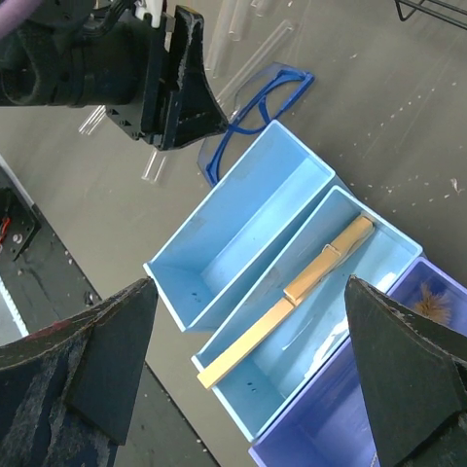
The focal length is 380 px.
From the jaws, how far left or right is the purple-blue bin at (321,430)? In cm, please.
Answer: 5.2 cm to the right
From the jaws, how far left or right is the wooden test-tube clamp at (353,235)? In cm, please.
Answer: 7.7 cm to the right
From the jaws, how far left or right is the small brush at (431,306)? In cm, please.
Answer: 12.1 cm to the right
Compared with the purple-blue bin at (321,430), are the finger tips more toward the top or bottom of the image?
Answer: top
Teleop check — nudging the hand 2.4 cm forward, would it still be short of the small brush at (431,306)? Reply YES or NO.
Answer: YES
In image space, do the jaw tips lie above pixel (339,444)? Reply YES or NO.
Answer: YES
